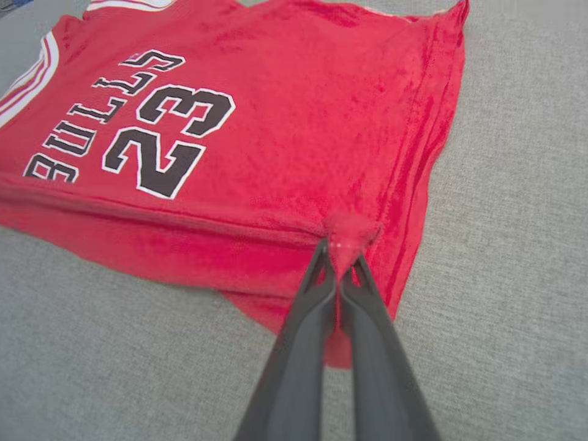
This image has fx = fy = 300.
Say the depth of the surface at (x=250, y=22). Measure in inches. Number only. 10.5
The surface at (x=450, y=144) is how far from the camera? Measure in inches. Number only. 6.9
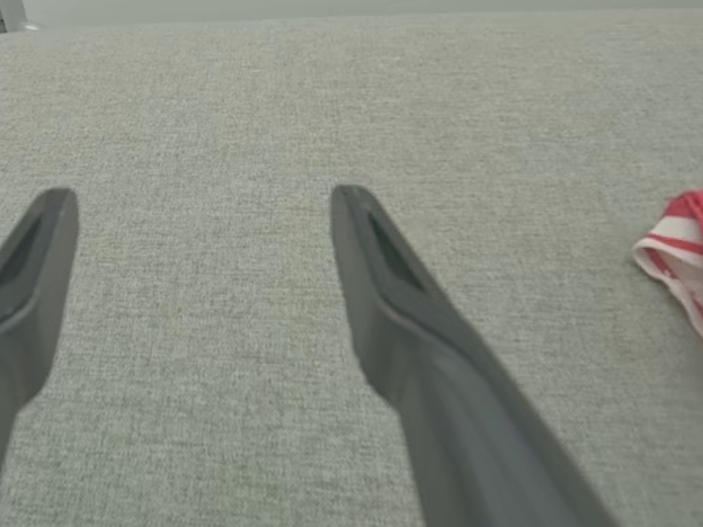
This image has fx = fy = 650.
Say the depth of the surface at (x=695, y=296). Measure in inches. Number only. 9.2
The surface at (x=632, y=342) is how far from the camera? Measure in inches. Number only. 8.8
